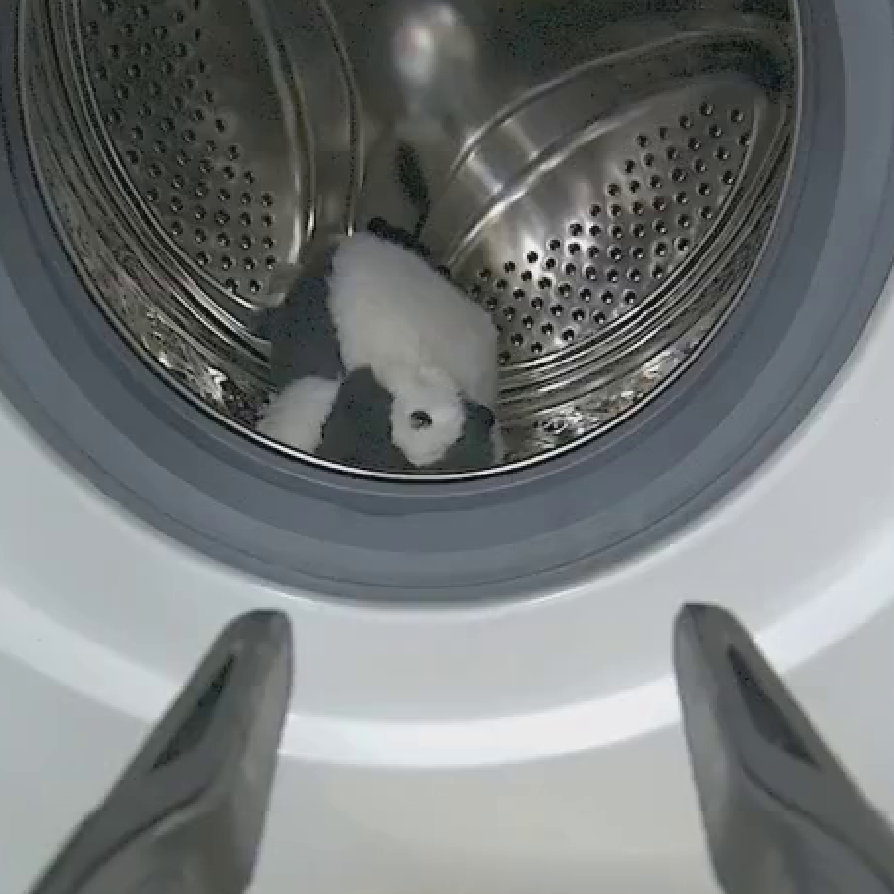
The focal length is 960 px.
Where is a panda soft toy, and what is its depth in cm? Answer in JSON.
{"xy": [378, 335], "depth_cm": 57.3}
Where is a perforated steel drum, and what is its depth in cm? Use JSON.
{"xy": [490, 73], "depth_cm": 64.1}
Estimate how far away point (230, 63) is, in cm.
63.1
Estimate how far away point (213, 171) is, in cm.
66.7
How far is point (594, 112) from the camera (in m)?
0.661
